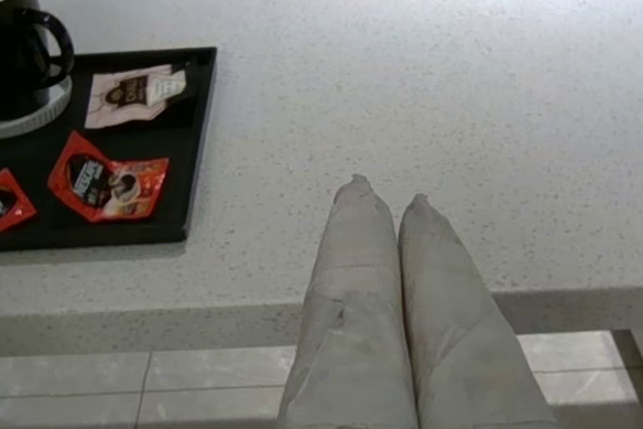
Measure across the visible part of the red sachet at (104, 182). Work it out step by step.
Actual size ≈ 6.9 cm
Opposite edges: (54, 168), (157, 198)
Size in pixels = √((157 - 54)² + (198 - 168)²) = 107 px
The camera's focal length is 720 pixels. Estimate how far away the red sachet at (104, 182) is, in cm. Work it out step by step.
Depth = focal length × actual size / size in pixels = 720 × 6.9 / 107 = 46.4 cm
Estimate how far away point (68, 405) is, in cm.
148.2
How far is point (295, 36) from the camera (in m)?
0.646
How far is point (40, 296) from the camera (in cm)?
42.5
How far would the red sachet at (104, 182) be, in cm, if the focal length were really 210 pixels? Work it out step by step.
Depth = focal length × actual size / size in pixels = 210 × 6.9 / 107 = 13.5 cm
